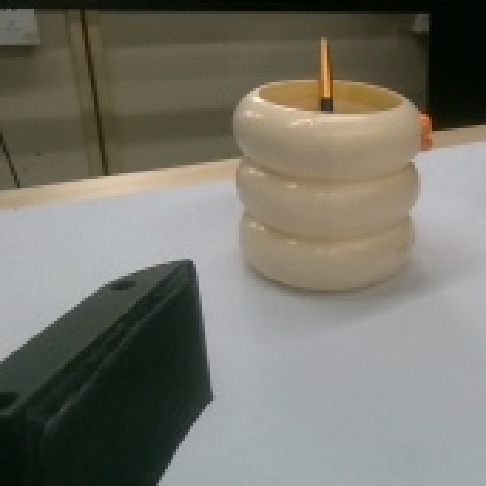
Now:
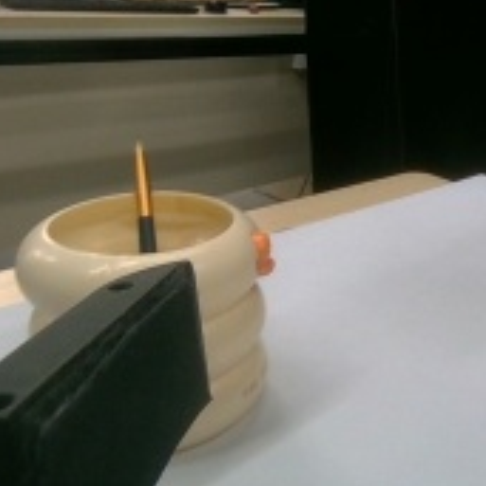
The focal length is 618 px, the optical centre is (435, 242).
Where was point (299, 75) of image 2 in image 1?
[419, 37]
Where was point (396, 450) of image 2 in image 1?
out of view
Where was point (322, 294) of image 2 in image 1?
[454, 199]
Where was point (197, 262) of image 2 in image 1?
[375, 127]
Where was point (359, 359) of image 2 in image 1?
out of view
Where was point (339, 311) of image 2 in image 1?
[469, 213]
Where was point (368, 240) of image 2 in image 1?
out of view
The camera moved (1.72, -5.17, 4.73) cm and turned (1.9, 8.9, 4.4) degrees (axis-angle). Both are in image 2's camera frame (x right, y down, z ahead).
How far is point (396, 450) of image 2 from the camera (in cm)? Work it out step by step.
Same point in image 1: out of view, so can't triangulate
Depth ≈ 29.8 cm
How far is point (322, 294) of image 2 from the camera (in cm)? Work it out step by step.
Same point in image 1: (454, 199)
Lens distortion: small
With the camera's turn undone = (454, 199) rotated by (-1.9, -8.9, -4.4) degrees = (355, 222)
Shift in y = 222 - 294 = -72 px
Pixels from centre = 222 - 242 = -20 px
Depth = (focal length × move down - pixels from centre × move ahead) / shift = (618 × (-5.17) - (-20) × 4.73) / (-72) = (-3195.06 - (-94.6)) / (-72) = -3100.46 / (-72) = 43.1 cm
